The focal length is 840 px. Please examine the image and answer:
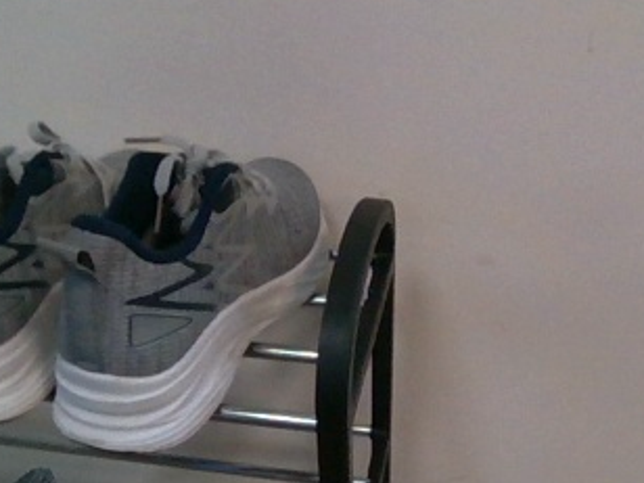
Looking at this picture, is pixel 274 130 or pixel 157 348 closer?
pixel 157 348

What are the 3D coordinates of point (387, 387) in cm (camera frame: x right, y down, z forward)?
(4.8, 10.8, 60.6)

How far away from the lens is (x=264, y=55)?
54.9 centimetres

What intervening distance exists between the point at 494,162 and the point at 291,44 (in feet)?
0.499

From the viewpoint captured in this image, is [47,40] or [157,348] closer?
[157,348]

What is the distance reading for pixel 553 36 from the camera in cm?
51.6

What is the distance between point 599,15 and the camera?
0.507m

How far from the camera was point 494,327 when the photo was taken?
2.010 feet

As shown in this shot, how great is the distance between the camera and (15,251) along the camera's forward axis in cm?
42.3

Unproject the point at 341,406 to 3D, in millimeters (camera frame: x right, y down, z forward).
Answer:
(9, 74, 368)

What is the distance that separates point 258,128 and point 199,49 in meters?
0.063

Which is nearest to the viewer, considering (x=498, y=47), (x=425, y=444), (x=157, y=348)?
(x=157, y=348)

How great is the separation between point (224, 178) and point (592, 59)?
24.2cm

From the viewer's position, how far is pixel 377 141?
560 mm

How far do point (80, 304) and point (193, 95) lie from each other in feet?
0.670

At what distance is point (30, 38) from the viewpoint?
0.577 meters

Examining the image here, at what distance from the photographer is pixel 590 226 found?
568 millimetres
